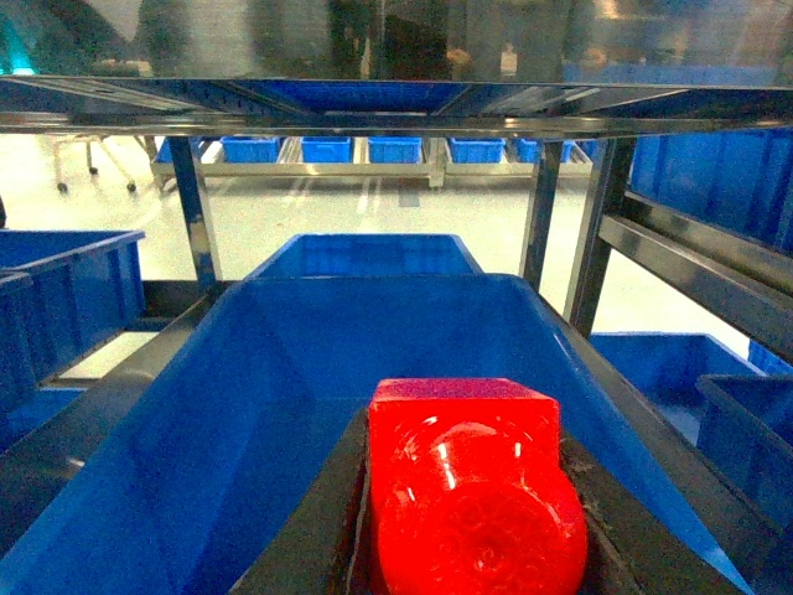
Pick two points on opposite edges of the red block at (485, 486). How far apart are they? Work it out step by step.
Real size ≈ 2.9 cm
Endpoints: (369, 486), (573, 486)
Size in pixels = 573 - 369 = 204 px
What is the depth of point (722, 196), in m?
0.715
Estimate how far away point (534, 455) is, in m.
0.070
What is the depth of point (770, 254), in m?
0.555
